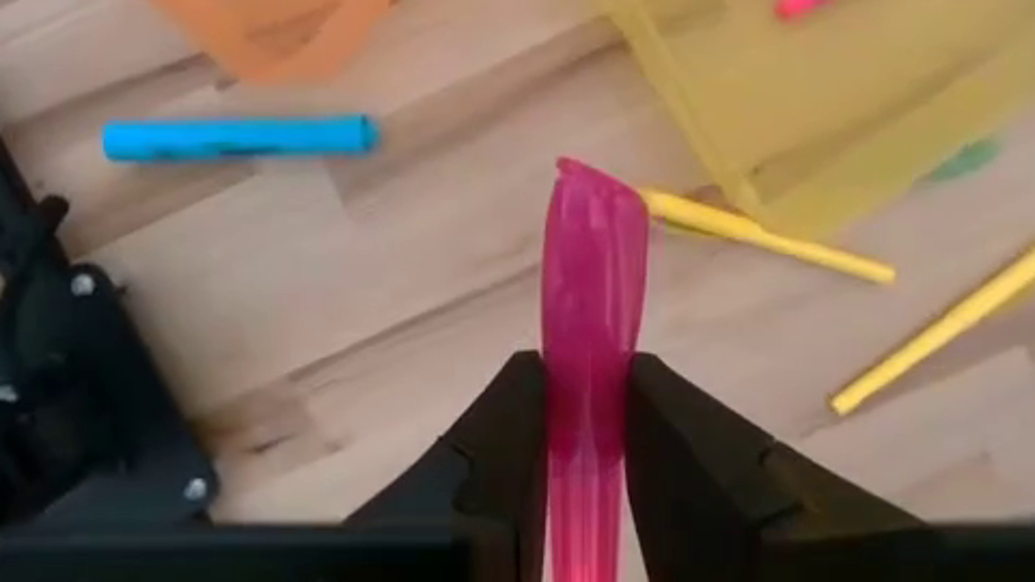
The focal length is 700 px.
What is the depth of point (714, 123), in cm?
33.3
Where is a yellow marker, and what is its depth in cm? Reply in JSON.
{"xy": [1033, 266], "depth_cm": 33.9}
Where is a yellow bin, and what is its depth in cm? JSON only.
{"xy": [829, 102], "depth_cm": 33.2}
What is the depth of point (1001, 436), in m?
0.358
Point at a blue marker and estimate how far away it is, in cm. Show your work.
Location: (139, 141)
Endpoints: (104, 142), (378, 136)
Size in pixels = √((378 − 104)² + (142 − 136)²) = 274 px
True size ≈ 12.2 cm
Distance from the camera = focal length × true size ÷ size in pixels = 700 × 12.2 ÷ 274 = 31.2 cm
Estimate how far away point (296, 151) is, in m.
0.318
